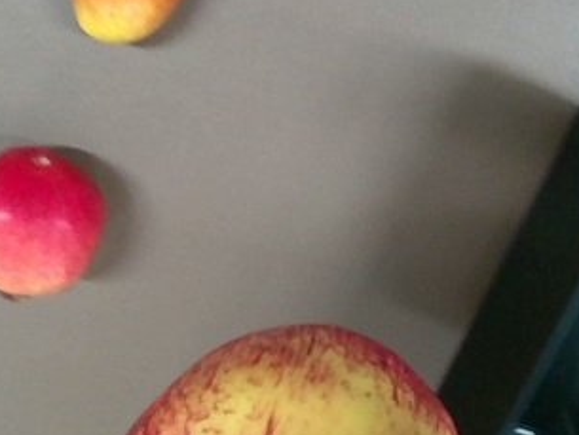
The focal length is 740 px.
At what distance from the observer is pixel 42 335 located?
0.470 m

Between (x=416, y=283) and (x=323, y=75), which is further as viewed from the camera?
(x=416, y=283)

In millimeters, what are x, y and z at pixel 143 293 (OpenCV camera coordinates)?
(-90, 47, 462)

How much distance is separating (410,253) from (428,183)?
46 mm

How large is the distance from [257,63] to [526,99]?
0.518 ft

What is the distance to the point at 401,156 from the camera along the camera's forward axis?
436 millimetres

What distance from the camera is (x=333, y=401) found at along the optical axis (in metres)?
0.126

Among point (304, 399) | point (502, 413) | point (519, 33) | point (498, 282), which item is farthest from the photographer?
point (498, 282)

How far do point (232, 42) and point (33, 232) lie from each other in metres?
0.149

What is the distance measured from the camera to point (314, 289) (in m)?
0.461

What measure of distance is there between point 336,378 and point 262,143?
312mm

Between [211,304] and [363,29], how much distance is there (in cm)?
19.0

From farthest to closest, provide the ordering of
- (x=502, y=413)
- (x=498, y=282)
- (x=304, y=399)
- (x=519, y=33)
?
1. (x=498, y=282)
2. (x=519, y=33)
3. (x=502, y=413)
4. (x=304, y=399)

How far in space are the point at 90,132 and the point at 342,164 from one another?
0.148 m

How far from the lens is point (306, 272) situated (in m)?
0.457

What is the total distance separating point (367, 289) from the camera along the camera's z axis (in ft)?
1.511

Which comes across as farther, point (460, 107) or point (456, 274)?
point (456, 274)

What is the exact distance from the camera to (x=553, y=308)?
33.6 cm

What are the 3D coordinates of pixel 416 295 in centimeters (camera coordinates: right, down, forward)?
(8.1, 4.9, 46.2)

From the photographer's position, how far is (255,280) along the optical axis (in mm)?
459

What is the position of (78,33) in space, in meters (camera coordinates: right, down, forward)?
(-0.116, -0.102, 0.417)

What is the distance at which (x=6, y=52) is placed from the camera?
421mm
